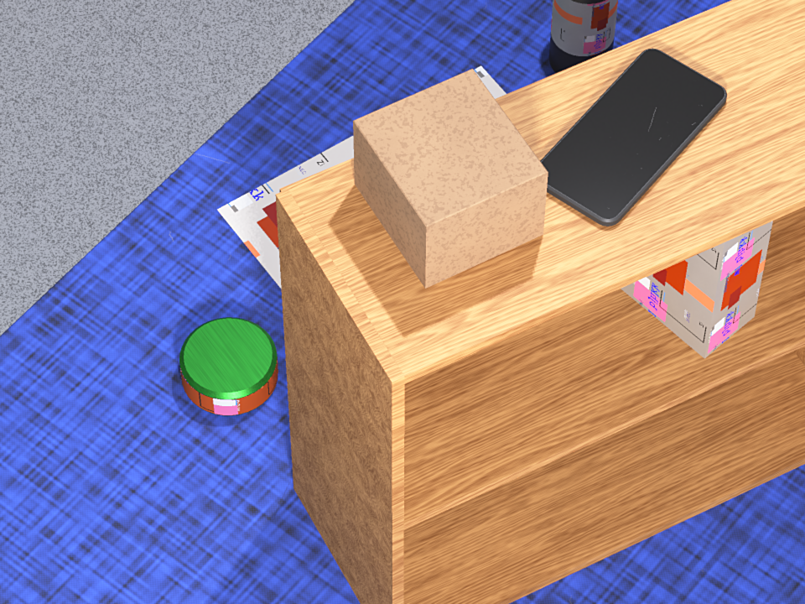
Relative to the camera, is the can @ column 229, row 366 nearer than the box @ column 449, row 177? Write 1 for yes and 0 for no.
0

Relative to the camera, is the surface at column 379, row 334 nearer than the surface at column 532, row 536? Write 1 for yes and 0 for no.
1

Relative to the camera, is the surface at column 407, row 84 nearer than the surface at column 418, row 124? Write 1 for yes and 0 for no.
0

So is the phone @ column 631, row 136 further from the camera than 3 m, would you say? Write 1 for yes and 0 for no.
0

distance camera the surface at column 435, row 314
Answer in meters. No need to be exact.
1.9 m

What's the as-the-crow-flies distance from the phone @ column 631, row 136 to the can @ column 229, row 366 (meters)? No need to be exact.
0.5 m

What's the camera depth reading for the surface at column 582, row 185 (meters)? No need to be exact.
2.0 m

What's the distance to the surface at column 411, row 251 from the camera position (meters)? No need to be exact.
1.9 m

